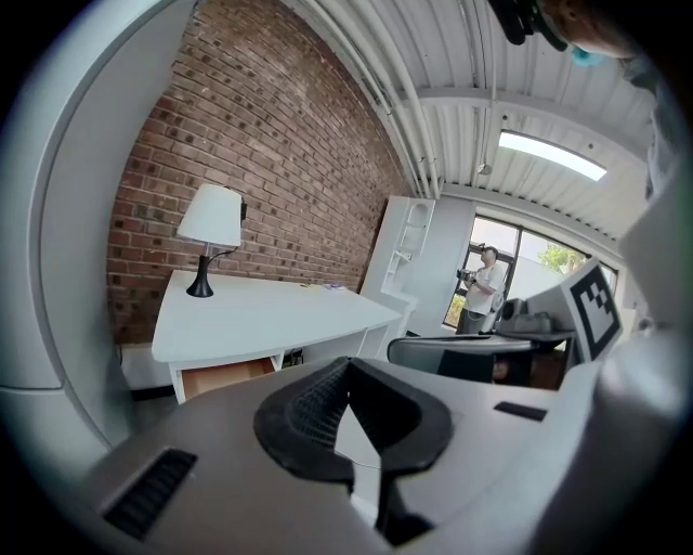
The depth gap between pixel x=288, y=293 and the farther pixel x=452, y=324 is 183 cm.
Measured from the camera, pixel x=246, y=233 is 80 cm away.
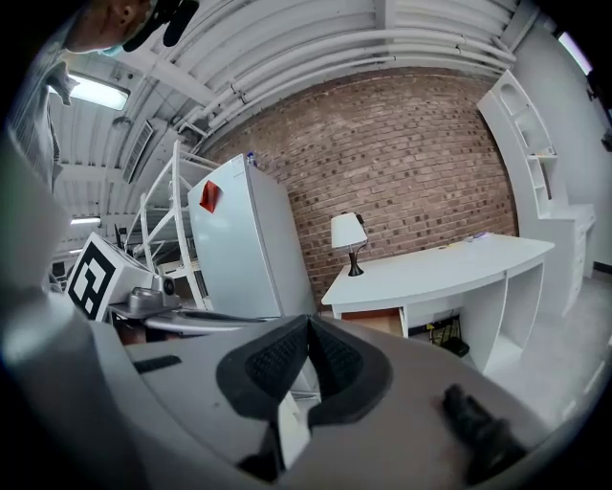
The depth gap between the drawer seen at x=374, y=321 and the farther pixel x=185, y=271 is 12 cm.
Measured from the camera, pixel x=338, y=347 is 7 cm away.
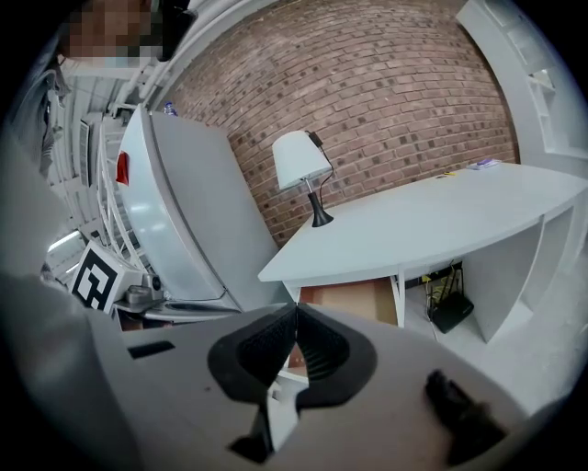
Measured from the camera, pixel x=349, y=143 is 66 cm away.
